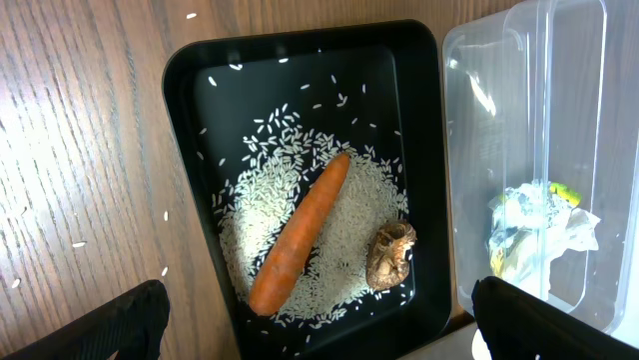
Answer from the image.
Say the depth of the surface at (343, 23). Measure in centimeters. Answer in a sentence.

Measured from the camera, the surface at (343, 23) is 24 cm away.

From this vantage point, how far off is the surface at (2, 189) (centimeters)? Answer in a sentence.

The surface at (2, 189) has a depth from the camera of 18 cm.

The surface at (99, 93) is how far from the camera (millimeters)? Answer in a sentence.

The z-distance from the camera to the surface at (99, 93) is 191 mm.

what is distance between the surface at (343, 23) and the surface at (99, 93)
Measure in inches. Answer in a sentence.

The real-world distance between the surface at (343, 23) and the surface at (99, 93) is approximately 7 in.

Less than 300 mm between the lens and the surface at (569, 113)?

No

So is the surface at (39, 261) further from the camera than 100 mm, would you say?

Yes

